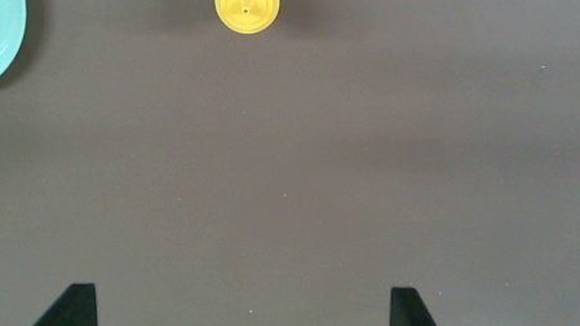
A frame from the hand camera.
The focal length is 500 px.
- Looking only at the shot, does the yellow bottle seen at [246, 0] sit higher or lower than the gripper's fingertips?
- Higher.
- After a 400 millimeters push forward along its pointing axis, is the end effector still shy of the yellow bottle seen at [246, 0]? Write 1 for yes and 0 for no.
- 0
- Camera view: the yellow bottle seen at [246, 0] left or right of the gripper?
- Left.
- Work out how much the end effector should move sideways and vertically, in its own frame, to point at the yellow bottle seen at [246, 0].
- Left: 13 millimeters, up: 120 millimeters.
